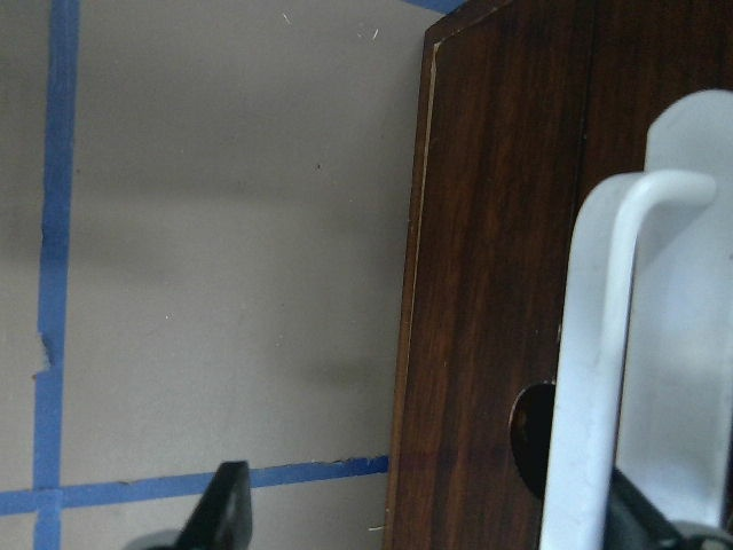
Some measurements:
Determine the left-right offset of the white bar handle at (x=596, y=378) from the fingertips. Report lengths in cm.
4.1 right
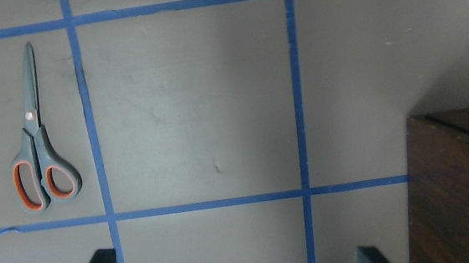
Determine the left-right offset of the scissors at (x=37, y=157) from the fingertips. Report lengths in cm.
20.9 left
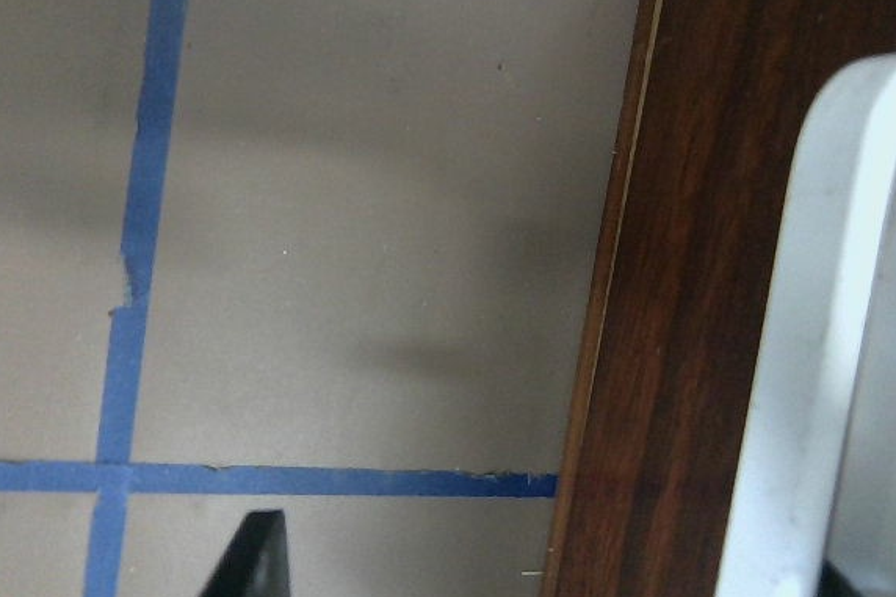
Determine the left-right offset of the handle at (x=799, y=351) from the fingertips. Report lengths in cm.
4.4 right
